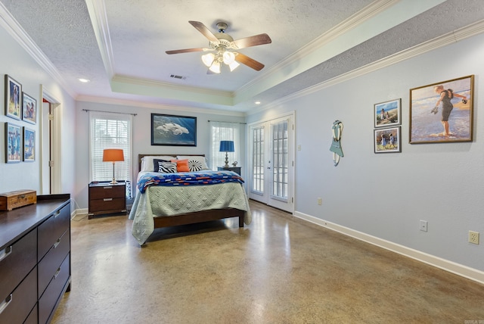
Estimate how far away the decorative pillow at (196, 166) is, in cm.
507.4
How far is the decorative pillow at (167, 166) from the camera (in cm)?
462.1
